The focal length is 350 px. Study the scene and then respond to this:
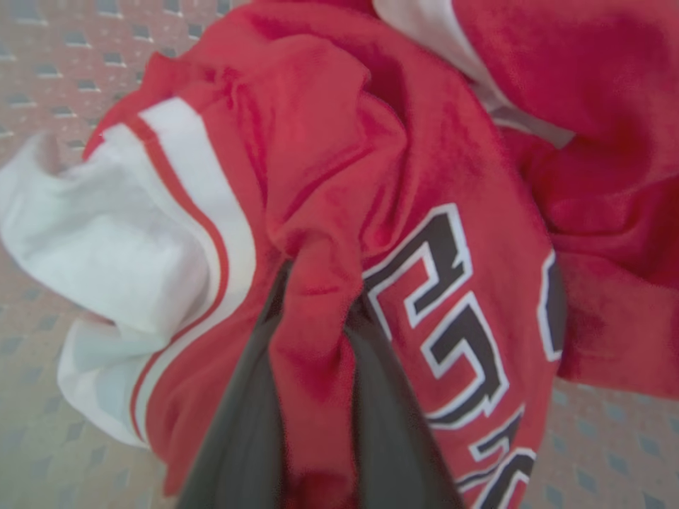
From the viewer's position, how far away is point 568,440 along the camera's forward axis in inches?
5.27

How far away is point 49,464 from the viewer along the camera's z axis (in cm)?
10.5

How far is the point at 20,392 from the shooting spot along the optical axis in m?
0.105

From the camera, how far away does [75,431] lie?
0.115 m

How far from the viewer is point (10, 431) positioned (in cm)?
10.0

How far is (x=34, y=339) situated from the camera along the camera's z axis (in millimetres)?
111

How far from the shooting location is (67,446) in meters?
0.111

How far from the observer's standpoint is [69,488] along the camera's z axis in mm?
107

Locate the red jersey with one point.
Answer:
(441, 212)
